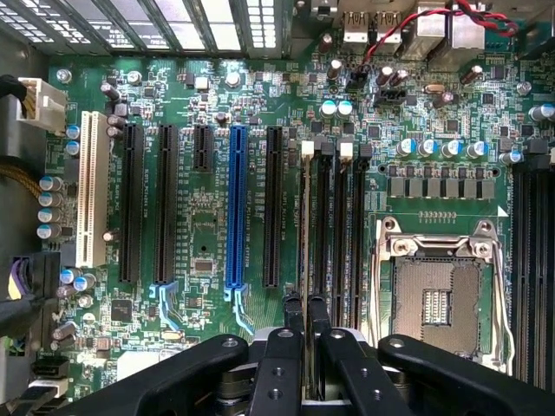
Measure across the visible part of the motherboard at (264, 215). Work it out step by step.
Actual span ≈ 26.6 cm
Edge pixels: (49, 229), (511, 201)
Span in pixels = sqrt((511 - 49)^2 + (229 - 201)^2) = 463 px
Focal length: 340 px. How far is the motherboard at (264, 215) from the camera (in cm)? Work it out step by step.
Distance = focal length * actual span / span in pixels = 340 * 26.6 / 463 = 19.5 cm
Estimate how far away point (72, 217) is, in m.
0.198
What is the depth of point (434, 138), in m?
0.198
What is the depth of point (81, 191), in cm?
18.4
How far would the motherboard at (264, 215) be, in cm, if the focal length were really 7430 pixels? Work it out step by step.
Distance = focal length * actual span / span in pixels = 7430 * 26.6 / 463 = 426.9 cm
